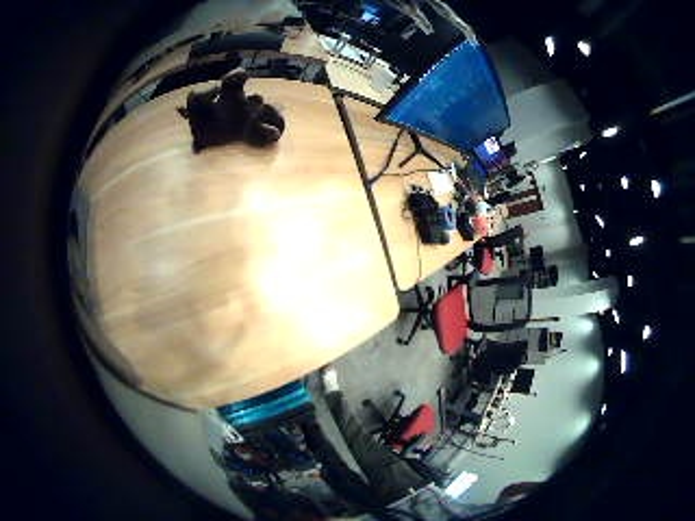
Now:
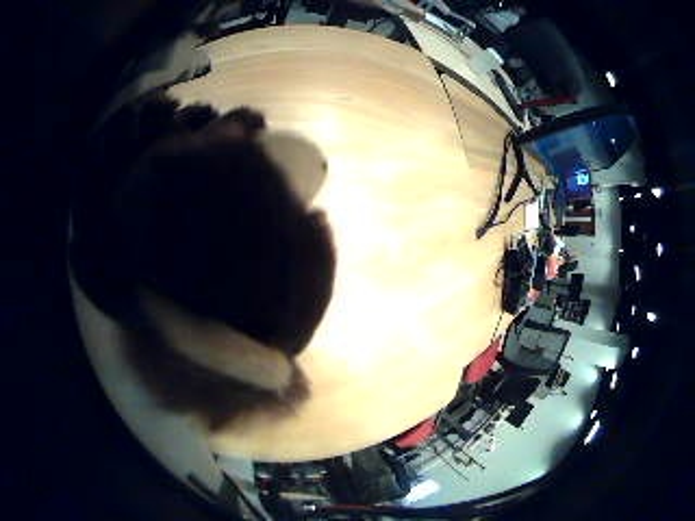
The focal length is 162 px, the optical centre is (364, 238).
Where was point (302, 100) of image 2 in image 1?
hidden
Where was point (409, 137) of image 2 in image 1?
[309, 129]
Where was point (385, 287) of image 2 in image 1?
[299, 185]
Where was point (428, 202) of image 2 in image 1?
[320, 153]
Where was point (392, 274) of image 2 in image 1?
[302, 180]
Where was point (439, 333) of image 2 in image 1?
[343, 222]
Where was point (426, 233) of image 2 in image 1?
[320, 165]
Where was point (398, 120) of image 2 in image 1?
[303, 122]
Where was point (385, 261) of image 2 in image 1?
[297, 174]
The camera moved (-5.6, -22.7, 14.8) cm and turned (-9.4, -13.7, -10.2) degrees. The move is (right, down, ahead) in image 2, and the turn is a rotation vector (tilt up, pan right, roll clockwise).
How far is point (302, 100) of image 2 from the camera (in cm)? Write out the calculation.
Match in image 1: hidden, so can't triangulate
Depth by eye ~ 12.3 cm
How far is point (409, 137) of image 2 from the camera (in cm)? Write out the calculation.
Match in image 1: (309, 129)
Lens distortion: too large to triangulate
Depth by eye ~ 16.7 cm
